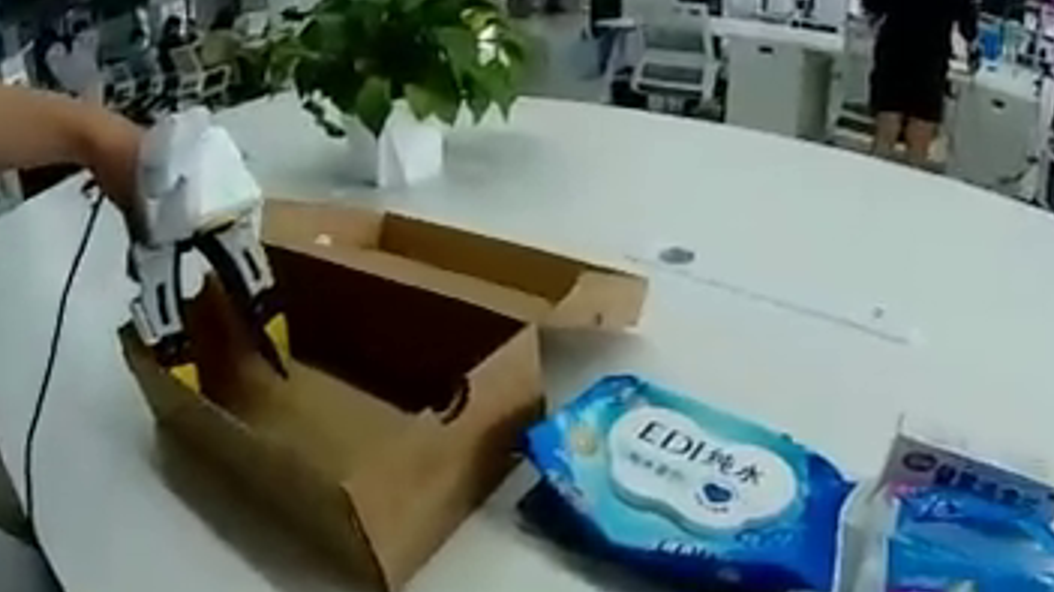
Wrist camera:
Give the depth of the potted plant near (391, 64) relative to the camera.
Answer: Looking through the camera, the potted plant near (391, 64) is about 69.1 centimeters away.
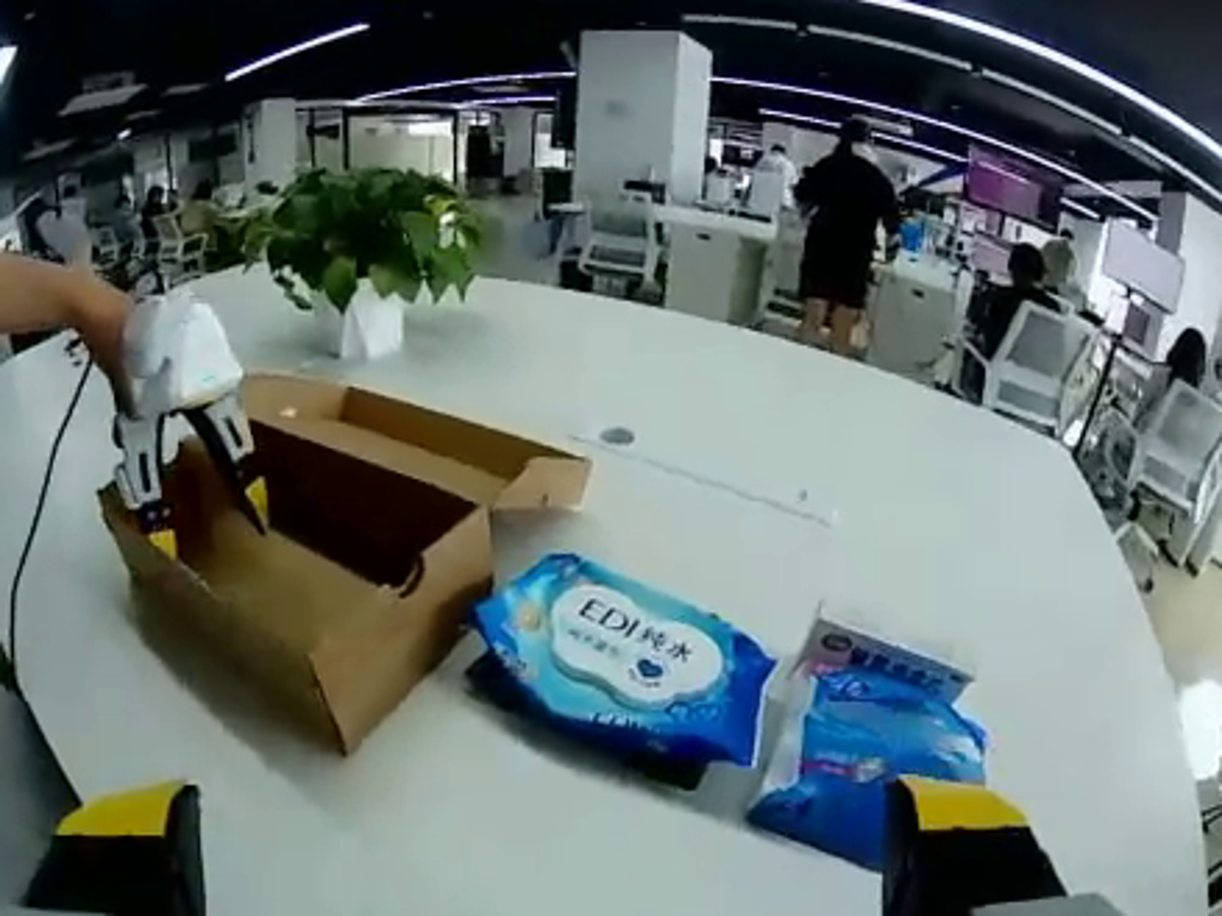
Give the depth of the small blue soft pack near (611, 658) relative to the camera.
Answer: Looking through the camera, the small blue soft pack near (611, 658) is about 33.3 centimeters away.
